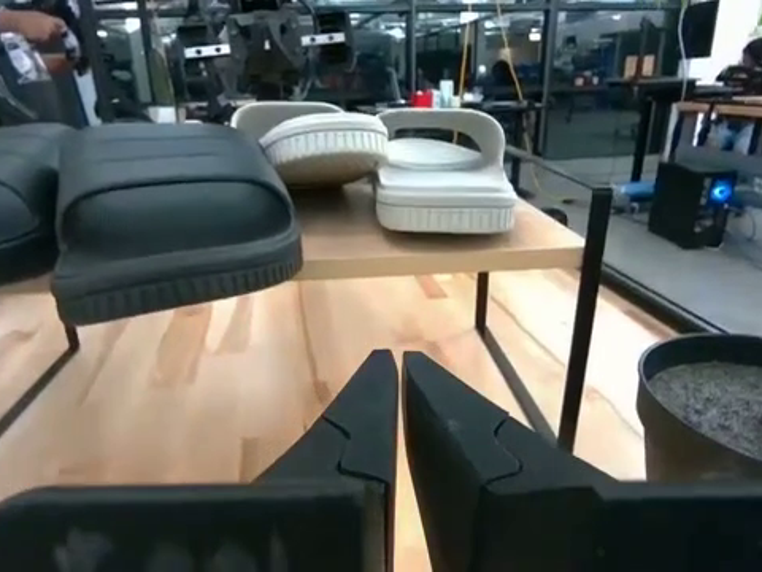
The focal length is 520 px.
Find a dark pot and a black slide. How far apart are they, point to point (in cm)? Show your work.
Dark pot: at (686, 458), depth ≈ 22.4 cm
Black slide: at (178, 231), depth ≈ 21.2 cm
Difference across the image ≈ 23.9 cm
Depth difference = 22.4 - 21.2 = 1.2 cm
Total distance = √(difference across the image² + depth difference²) = √(23.9² + 1.2²) = 23.9 cm
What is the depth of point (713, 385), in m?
0.270
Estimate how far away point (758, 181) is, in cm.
305.2
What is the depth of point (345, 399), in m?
0.081
